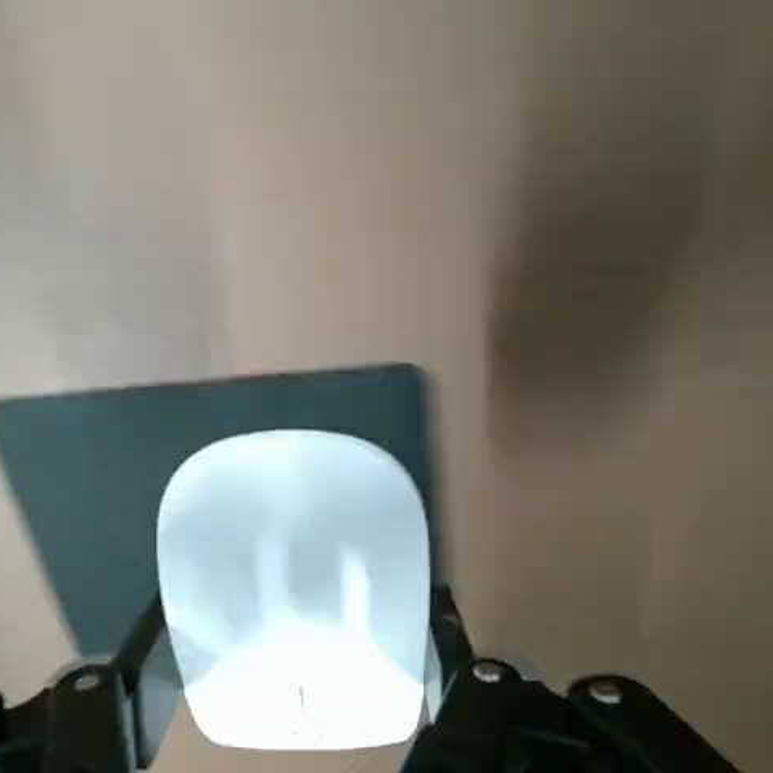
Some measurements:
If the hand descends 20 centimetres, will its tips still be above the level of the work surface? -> No
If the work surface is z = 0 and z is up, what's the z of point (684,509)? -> Around 0.0 centimetres
